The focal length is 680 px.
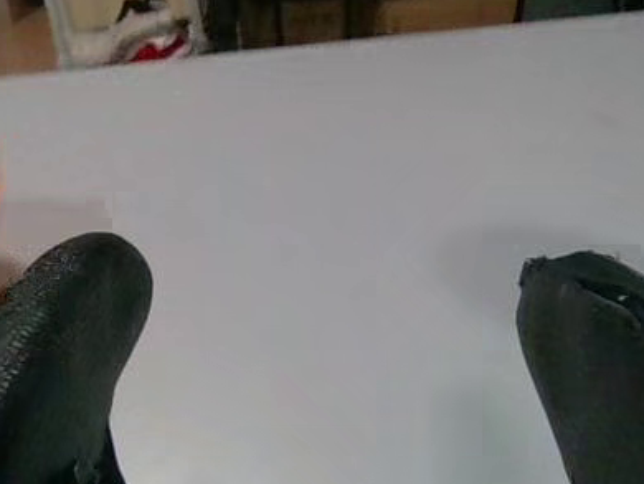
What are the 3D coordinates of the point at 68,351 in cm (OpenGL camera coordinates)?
(-2.7, -1.2, -7.2)

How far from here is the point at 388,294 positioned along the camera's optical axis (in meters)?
0.336

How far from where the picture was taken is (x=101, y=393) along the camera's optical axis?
0.274 feet

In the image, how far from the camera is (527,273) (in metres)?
0.108

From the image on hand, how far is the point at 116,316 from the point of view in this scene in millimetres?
90

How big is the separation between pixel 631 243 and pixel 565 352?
309mm

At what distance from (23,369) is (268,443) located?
0.676 ft

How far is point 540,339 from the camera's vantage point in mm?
98

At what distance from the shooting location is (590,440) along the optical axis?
0.085 metres

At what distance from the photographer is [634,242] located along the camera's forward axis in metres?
0.371

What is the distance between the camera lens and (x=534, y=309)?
0.329ft

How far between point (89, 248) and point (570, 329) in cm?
6.5

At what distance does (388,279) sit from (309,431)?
0.350ft

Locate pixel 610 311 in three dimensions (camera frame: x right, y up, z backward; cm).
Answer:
(3.3, -0.8, -8.1)

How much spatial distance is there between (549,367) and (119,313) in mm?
60

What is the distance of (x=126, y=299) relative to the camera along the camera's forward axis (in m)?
0.095

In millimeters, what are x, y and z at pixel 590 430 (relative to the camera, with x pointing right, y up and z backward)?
(33, -23, -85)
